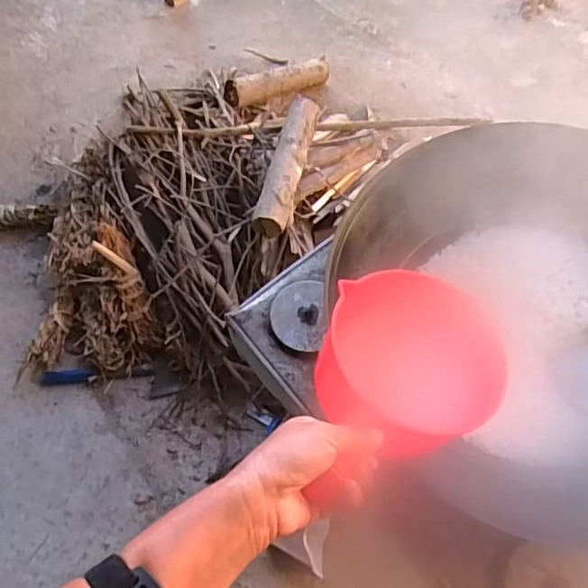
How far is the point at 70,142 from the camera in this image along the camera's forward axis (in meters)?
1.86

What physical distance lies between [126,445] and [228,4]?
5.772 feet

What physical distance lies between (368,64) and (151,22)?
877 millimetres

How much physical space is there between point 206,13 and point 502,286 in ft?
6.30

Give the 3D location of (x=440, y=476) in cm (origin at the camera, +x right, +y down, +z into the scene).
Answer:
(17.6, 22.0, 67.8)

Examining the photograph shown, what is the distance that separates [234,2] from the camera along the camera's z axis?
7.309 feet

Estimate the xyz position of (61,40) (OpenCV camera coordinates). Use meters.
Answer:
(-0.890, -0.972, 2.156)

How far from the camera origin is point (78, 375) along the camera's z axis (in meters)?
1.43

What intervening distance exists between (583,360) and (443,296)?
29.6 centimetres

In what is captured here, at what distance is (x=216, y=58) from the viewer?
6.801ft

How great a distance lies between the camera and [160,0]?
2.27m

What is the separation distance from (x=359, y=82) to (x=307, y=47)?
259 millimetres

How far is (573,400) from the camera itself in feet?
2.26

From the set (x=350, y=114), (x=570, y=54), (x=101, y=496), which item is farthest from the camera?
(x=570, y=54)

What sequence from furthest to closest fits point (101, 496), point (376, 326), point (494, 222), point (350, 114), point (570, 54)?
point (570, 54)
point (350, 114)
point (101, 496)
point (494, 222)
point (376, 326)

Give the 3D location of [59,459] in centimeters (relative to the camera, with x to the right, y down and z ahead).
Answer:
(-55.5, 39.1, 133.0)

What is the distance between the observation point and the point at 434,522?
26.59 inches

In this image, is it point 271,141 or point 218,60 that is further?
point 218,60

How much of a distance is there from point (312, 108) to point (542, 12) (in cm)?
136.2

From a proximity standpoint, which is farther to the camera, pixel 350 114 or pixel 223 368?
pixel 350 114

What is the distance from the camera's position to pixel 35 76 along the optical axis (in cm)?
203.9

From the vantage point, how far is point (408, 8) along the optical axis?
7.179ft

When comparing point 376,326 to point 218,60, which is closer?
point 376,326
